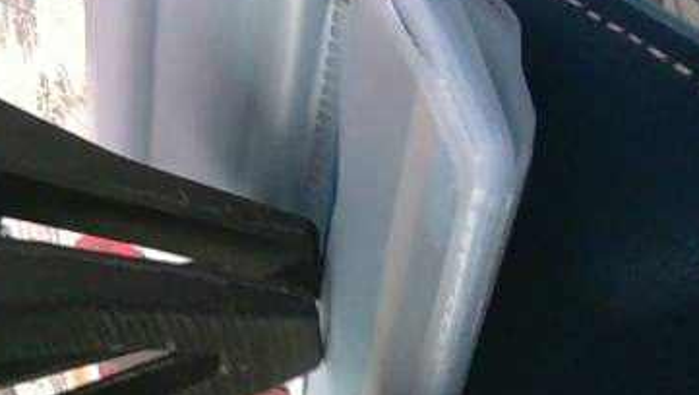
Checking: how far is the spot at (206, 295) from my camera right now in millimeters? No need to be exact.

119 millimeters

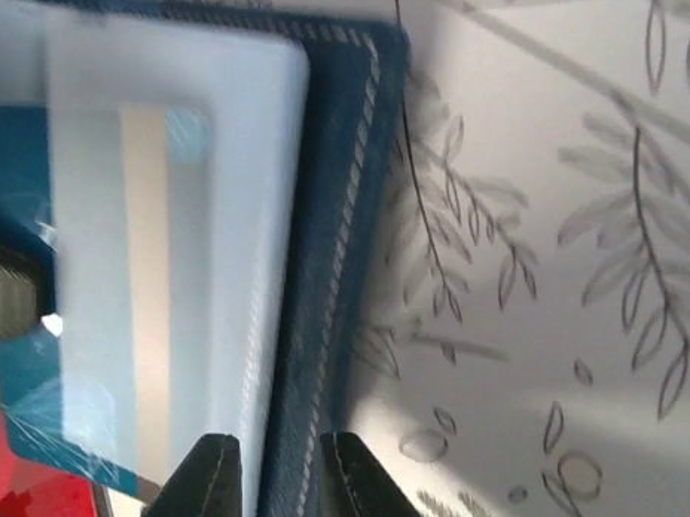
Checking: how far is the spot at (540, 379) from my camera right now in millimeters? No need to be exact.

90 millimeters

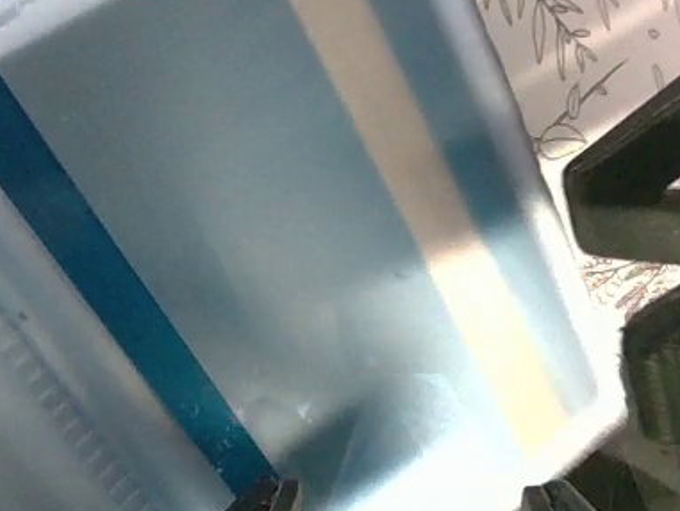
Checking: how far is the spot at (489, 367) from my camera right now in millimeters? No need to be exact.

116 millimeters

